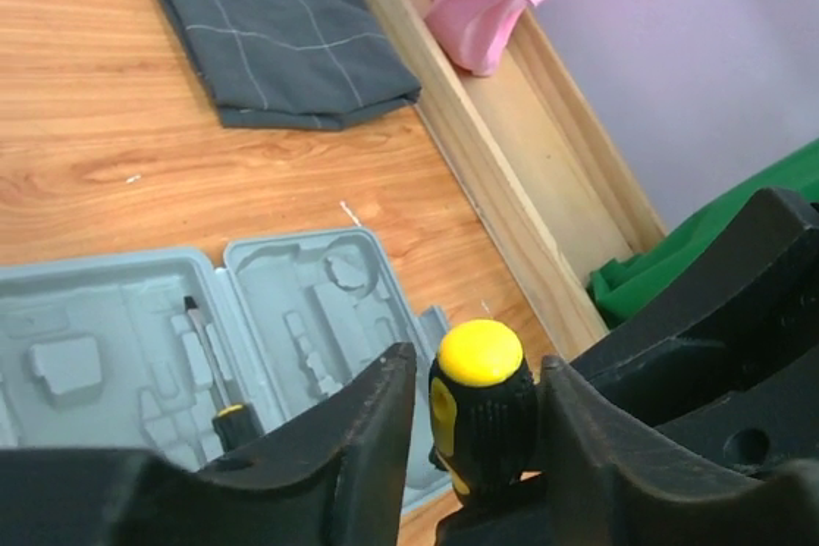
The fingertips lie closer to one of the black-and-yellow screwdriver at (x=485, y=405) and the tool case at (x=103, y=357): the black-and-yellow screwdriver.
